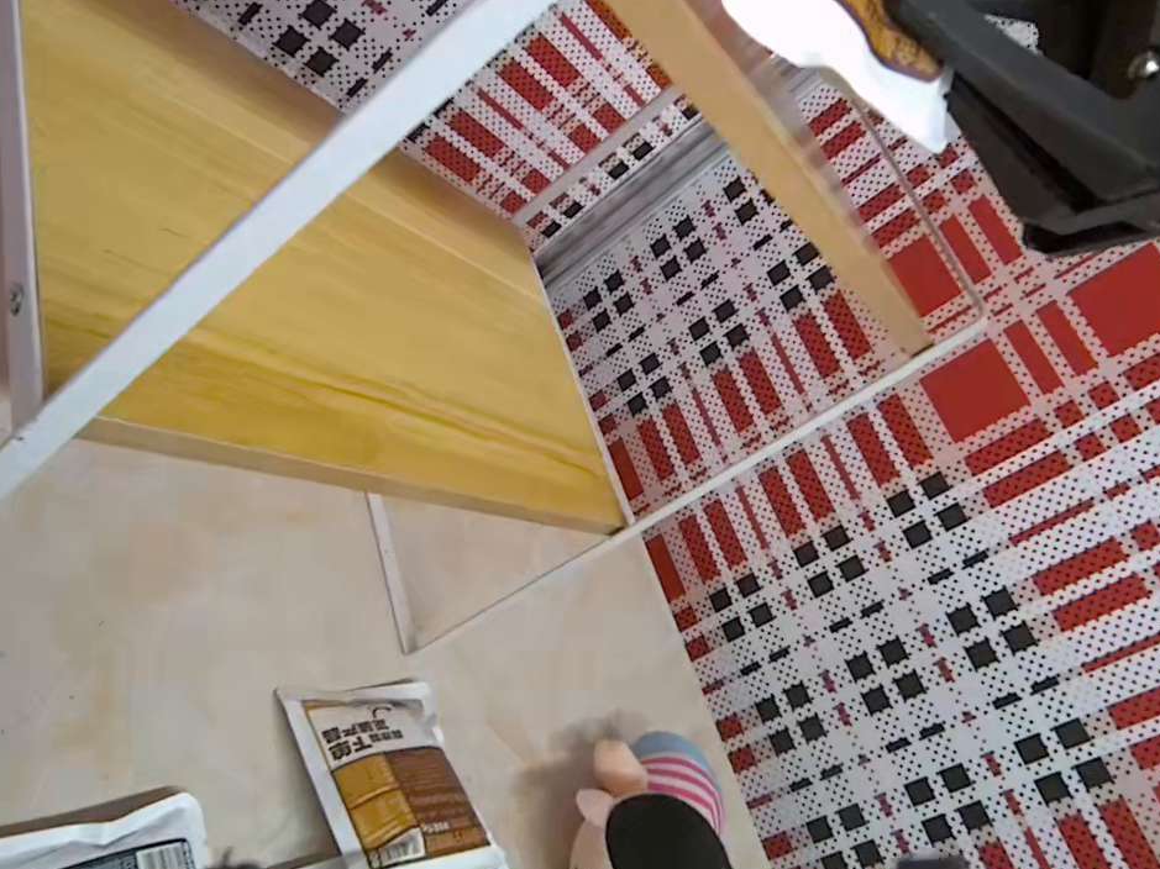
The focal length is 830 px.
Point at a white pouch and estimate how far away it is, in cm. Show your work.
Location: (410, 836)
Endpoints: (323, 808), (449, 760)
Span in the image = √((449 − 323)² + (808 − 760)²) = 135 px
Real span ≈ 6.8 cm
Distance = focal length × real span / span in the image = 830 × 6.8 / 135 = 41.8 cm
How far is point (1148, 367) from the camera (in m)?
0.692
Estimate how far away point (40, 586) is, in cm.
35.0
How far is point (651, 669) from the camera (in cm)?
72.9
